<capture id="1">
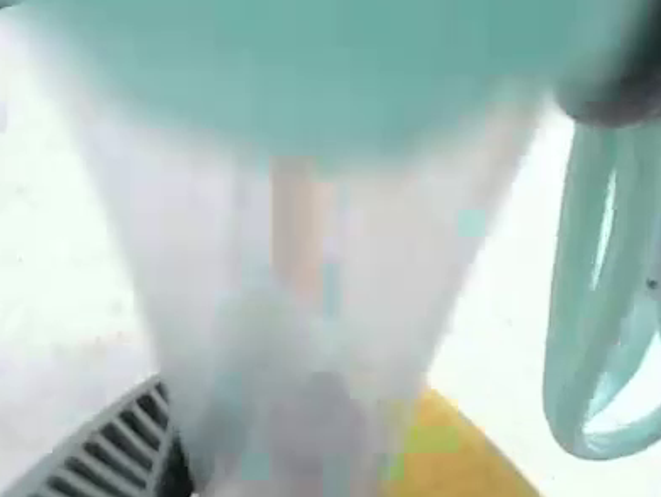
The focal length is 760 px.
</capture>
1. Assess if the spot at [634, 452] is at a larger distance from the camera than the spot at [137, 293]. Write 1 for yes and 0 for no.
0
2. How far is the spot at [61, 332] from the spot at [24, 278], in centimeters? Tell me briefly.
Just about 4.0 centimeters.
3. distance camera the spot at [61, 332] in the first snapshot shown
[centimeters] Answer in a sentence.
That's 30.7 centimeters.
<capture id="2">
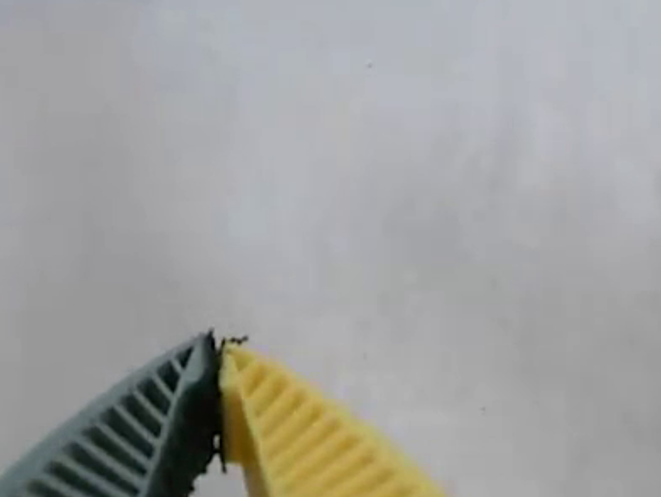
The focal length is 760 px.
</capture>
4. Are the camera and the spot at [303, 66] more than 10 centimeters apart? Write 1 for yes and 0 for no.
1
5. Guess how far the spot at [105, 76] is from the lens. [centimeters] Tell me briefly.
Somewhere near 27.0 centimeters.
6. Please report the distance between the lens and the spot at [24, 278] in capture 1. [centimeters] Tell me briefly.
33.1 centimeters or so.
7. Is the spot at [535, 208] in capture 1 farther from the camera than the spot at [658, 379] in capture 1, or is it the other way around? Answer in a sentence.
The spot at [535, 208] in capture 1 is deeper.
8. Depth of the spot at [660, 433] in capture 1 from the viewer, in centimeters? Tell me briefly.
26.6 centimeters.
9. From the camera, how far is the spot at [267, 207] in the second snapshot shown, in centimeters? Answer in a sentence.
That's 23.7 centimeters.
